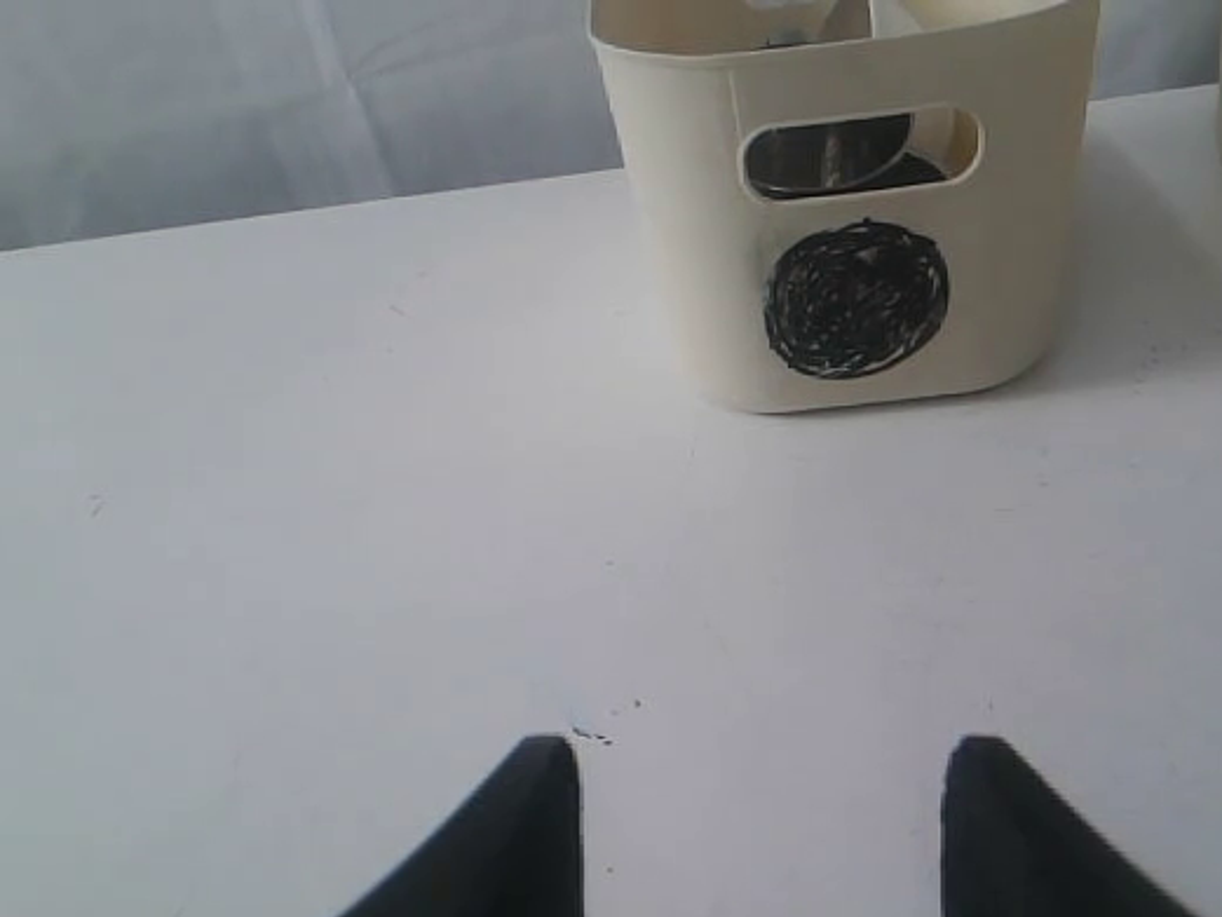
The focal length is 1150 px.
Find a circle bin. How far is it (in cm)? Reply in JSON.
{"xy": [845, 214], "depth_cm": 36.3}
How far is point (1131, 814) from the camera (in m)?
0.279
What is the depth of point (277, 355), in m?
0.538
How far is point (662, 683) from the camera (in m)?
0.333
